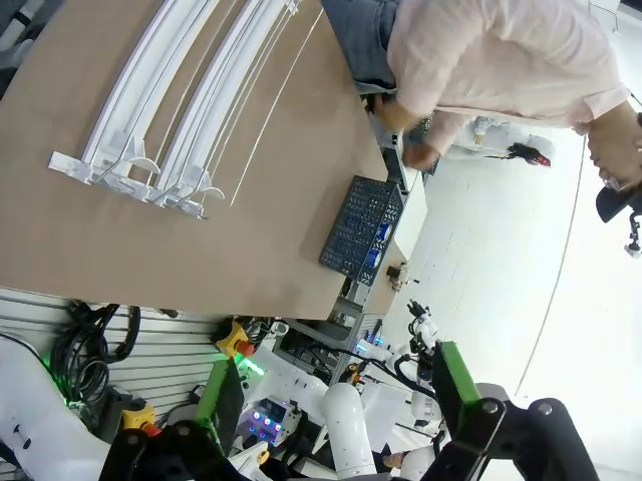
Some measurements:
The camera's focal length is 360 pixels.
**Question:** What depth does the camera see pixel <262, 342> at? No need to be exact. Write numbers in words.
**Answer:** one hundred sixteen centimetres

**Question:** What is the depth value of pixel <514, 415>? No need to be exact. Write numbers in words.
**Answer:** twelve centimetres

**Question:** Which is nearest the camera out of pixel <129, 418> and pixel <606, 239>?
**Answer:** pixel <129, 418>

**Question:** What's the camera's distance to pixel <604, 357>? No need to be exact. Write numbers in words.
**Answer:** three hundred twenty-four centimetres

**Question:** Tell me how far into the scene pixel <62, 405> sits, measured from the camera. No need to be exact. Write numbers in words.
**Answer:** thirty-seven centimetres

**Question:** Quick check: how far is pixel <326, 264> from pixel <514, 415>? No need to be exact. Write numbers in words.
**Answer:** eighty-eight centimetres

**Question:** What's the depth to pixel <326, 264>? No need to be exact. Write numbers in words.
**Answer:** one hundred centimetres

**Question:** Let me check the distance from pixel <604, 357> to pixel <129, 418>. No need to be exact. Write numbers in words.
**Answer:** four hundred sixty-seven centimetres

